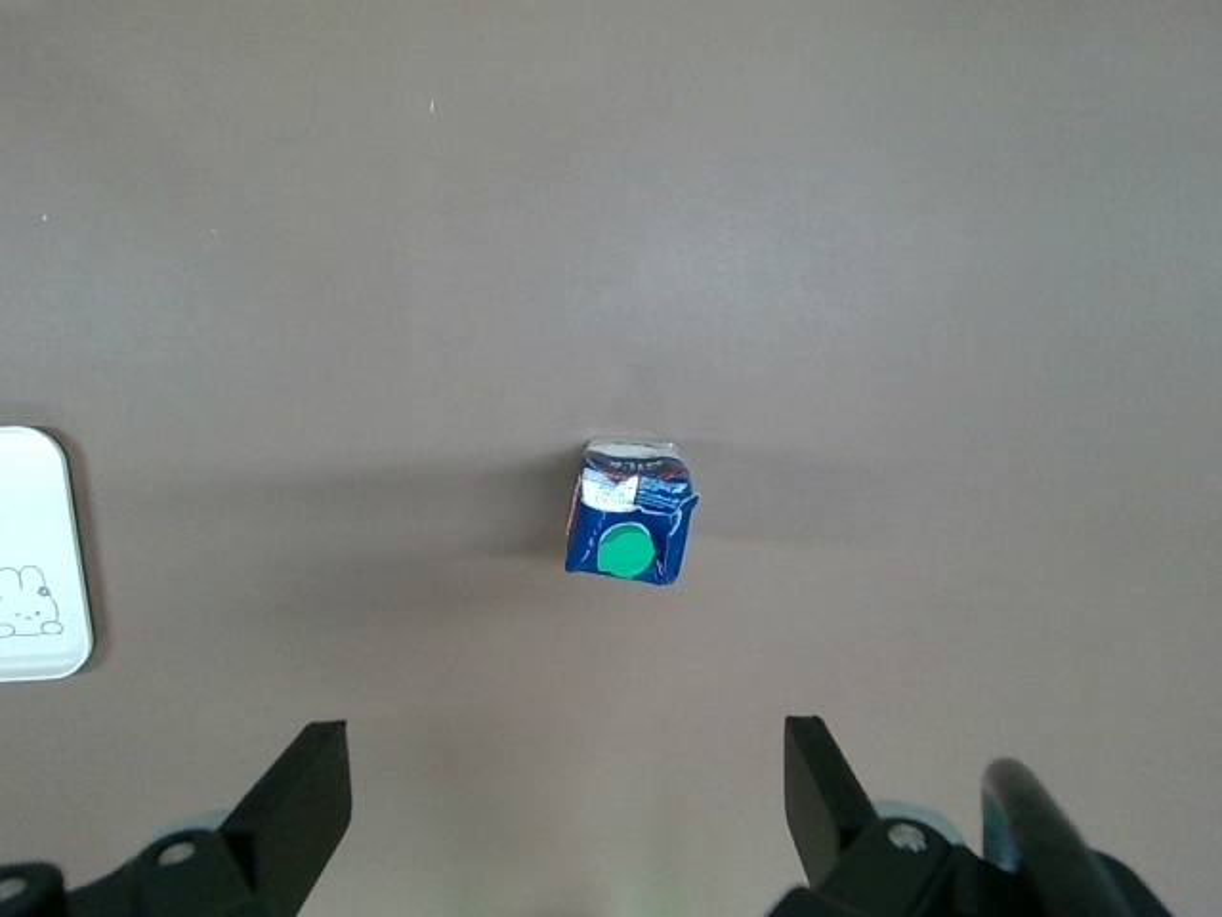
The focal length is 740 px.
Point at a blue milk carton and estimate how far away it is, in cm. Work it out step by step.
Position in the image: (634, 495)
Opposite edges: (574, 499), (689, 517)
Apparent size = √((689 − 574)² + (517 − 499)²) = 116 px
Actual size ≈ 6.9 cm
Depth = focal length × actual size ÷ apparent size = 740 × 6.9 ÷ 116 = 44.0 cm
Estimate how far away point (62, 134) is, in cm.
58.5
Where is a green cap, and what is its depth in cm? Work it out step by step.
Position in the image: (625, 545)
Opposite edges: (598, 551), (653, 551)
Apparent size = 653 − 598 = 55 px
Actual size ≈ 3.3 cm
Depth = focal length × actual size ÷ apparent size = 740 × 3.3 ÷ 55 = 44.4 cm
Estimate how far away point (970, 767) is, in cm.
67.7
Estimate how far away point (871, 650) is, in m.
0.66
